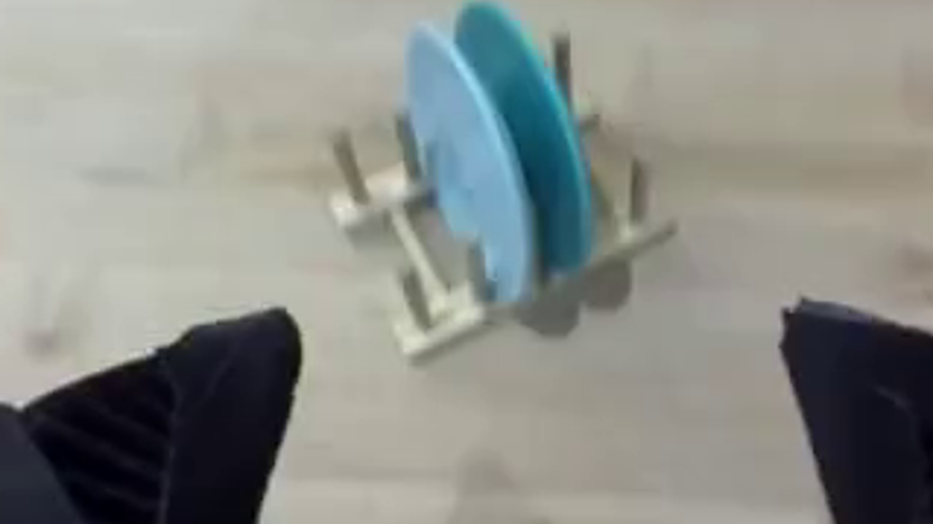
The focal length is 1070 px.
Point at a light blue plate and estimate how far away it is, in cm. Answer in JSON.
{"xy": [498, 48], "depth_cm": 39.3}
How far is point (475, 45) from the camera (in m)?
0.41
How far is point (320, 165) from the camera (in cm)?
49.7
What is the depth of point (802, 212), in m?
0.47
